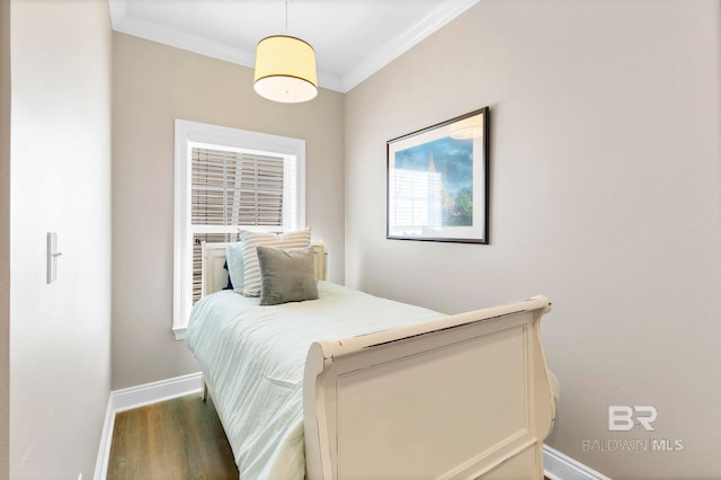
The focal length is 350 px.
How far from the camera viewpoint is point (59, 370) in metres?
0.92

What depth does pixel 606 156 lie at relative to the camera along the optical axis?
1.56 m

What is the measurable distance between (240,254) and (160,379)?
1119 millimetres

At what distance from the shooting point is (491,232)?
80.7 inches

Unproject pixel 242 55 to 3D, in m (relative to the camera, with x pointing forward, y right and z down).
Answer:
(2.85, -0.97, -1.52)

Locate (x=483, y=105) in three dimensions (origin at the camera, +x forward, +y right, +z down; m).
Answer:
(2.09, 0.75, -0.81)

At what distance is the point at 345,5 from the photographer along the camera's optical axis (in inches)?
90.4

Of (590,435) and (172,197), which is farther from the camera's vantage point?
(172,197)

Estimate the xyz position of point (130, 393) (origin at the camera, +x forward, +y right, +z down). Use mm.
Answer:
(2420, -1615, 1078)

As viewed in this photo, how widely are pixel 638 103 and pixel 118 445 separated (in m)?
3.16

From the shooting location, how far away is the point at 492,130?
2.04m

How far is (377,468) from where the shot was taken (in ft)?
3.06

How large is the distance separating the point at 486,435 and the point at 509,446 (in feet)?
0.48

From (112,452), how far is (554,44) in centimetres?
322

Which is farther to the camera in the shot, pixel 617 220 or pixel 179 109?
pixel 179 109

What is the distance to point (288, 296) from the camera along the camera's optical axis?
2.15 meters

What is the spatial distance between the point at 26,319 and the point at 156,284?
82.4 inches

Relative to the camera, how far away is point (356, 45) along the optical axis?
2.80 metres

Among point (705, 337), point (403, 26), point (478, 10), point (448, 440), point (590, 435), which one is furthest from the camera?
point (403, 26)

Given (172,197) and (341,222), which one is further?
(341,222)

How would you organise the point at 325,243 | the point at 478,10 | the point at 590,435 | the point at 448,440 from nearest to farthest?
the point at 448,440 < the point at 590,435 < the point at 478,10 < the point at 325,243

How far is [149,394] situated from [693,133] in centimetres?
339

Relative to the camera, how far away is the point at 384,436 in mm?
945
